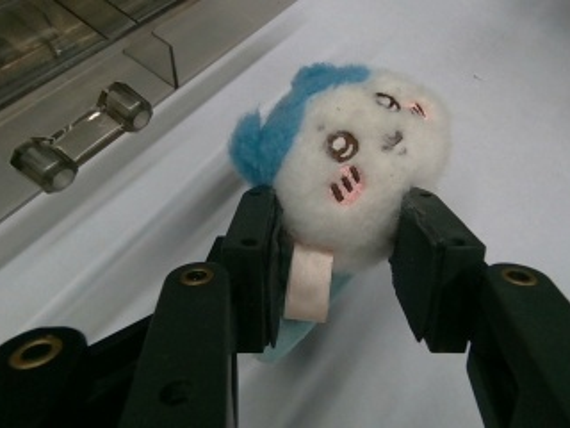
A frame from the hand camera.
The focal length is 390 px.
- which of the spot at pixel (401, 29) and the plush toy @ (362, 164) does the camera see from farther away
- The spot at pixel (401, 29) sits farther back.
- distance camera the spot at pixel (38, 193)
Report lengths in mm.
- Roughly 144mm from the viewpoint.
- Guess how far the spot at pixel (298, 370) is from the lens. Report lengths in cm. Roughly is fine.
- I'd say 12cm.
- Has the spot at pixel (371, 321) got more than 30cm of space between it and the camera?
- no
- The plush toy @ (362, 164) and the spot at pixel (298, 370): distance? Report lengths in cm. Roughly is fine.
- Somewhere around 7cm.
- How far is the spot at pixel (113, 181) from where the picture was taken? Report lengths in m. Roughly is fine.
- Close to 0.15m.
